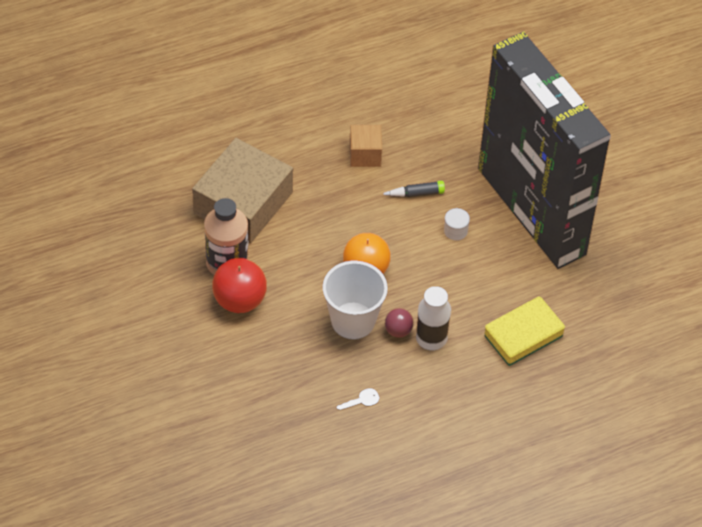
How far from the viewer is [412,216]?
10.306 feet

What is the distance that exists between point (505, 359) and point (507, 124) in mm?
321

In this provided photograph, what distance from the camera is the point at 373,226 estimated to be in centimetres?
313.0

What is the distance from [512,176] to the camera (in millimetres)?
3097

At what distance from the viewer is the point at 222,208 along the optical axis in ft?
9.785

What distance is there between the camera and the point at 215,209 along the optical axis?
2981 millimetres

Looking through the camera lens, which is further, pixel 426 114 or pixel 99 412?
pixel 426 114

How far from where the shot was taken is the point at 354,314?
116.04 inches

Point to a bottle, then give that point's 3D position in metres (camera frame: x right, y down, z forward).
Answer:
(225, 234), at (-0.169, -0.038, 2.996)

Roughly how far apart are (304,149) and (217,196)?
0.187 metres

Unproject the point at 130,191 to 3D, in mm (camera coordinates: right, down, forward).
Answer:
(-313, -101, 3152)

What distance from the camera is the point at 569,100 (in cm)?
291.9

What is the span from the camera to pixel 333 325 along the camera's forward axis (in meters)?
3.015

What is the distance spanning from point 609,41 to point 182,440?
3.050ft

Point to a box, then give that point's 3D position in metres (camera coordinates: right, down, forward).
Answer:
(542,149), at (0.256, -0.152, 2.972)

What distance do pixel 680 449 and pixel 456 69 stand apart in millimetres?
702

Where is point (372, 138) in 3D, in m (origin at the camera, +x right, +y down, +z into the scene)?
(0.031, -0.178, 3.164)

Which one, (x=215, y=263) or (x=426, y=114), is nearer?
(x=215, y=263)
